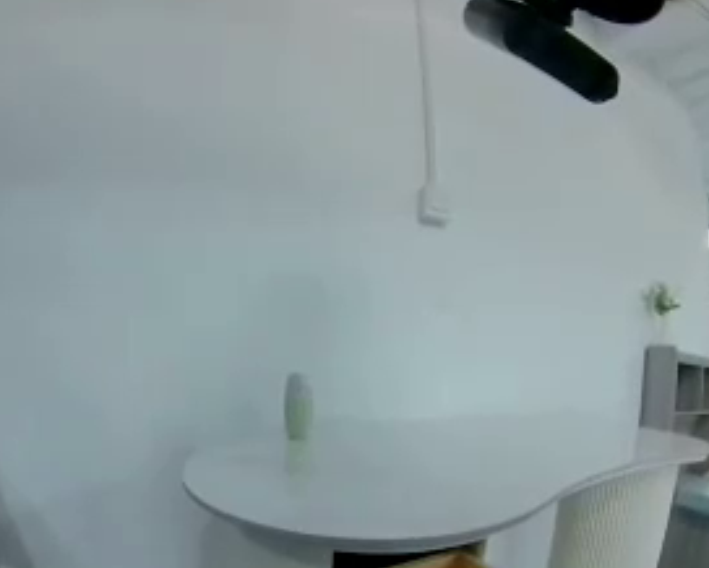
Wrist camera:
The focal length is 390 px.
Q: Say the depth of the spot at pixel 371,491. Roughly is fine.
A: Around 0.39 meters.
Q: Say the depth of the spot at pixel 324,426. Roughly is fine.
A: Around 0.87 meters.
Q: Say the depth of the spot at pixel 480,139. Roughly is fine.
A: Around 1.23 meters.
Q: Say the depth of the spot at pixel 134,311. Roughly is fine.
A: Around 0.76 meters.
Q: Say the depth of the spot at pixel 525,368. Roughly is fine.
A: Around 1.17 meters.
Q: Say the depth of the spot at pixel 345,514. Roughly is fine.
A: Around 0.31 meters.
